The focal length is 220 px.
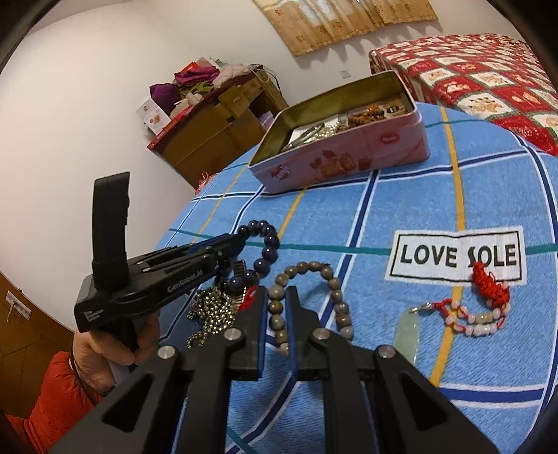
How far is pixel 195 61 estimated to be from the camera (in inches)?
49.14

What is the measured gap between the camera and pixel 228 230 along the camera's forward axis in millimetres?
264

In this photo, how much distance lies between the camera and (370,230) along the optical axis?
0.143m

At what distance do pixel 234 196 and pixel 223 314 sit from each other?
0.612ft

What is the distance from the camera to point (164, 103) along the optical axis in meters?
1.046

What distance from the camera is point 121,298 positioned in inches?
4.33

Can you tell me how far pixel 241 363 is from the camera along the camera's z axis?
65 millimetres

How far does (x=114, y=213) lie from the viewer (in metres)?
0.114

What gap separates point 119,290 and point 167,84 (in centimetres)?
147.7

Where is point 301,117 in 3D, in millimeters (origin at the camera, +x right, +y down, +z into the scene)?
(46, -193, 301)

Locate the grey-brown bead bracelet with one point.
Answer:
(335, 297)

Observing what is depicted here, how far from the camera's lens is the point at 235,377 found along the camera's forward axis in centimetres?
6.4

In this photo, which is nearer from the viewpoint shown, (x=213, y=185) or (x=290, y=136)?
(x=290, y=136)

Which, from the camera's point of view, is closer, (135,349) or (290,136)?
(135,349)

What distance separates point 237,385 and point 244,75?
168.2cm

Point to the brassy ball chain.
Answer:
[209,313]

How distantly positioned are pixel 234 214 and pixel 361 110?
0.233 metres

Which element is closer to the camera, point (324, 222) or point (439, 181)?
point (439, 181)

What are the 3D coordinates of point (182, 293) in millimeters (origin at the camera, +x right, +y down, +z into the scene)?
(-66, 40, 143)
